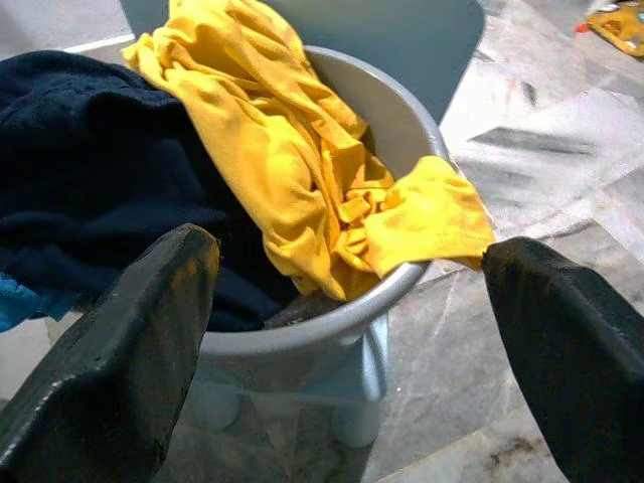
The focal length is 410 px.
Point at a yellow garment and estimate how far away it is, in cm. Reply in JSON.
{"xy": [332, 213], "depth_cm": 35.5}
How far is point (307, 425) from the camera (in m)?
0.749
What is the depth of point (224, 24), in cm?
31.3
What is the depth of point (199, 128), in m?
0.273
